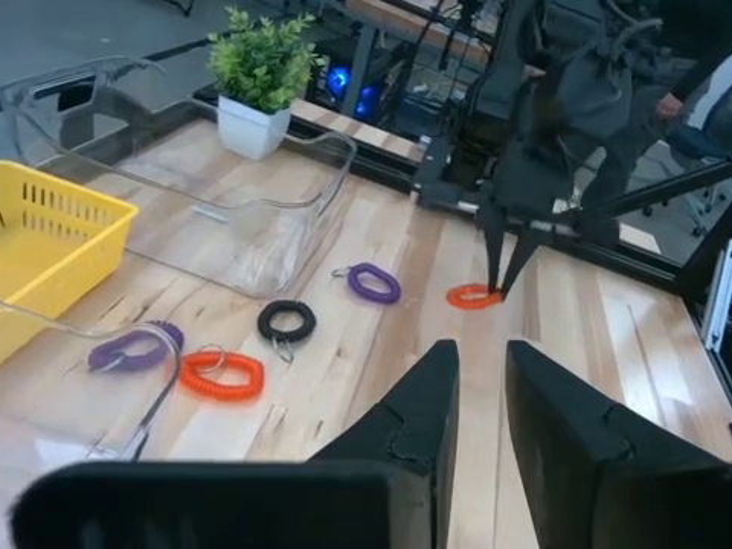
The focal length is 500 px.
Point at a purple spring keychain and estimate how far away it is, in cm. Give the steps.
Pixel: (386, 298)
Edge pixels: (347, 268), (399, 299)
Size in pixels = sqrt((399 - 347)**2 + (299 - 268)**2) = 61 px
Real size ~ 6.4 cm
Distance = focal length * real size / size in pixels = 500 * 6.4 / 61 = 52.5 cm
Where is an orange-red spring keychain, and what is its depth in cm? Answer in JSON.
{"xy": [203, 360], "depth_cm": 37.8}
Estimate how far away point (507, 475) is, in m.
0.389
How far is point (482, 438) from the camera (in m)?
0.409
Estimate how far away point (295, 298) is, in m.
0.465
